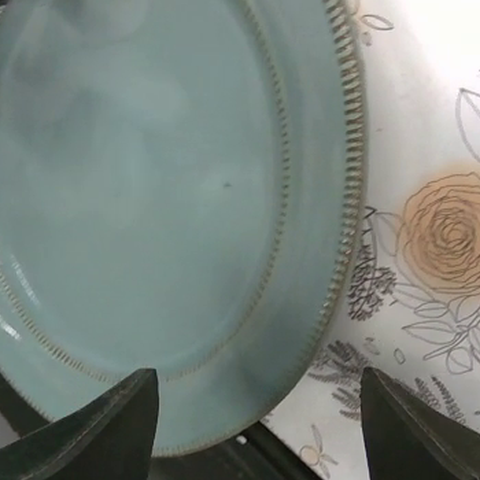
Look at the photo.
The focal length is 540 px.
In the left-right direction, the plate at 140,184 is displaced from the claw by forty-six millimetres left.
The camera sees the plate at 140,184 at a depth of two hundred five millimetres.
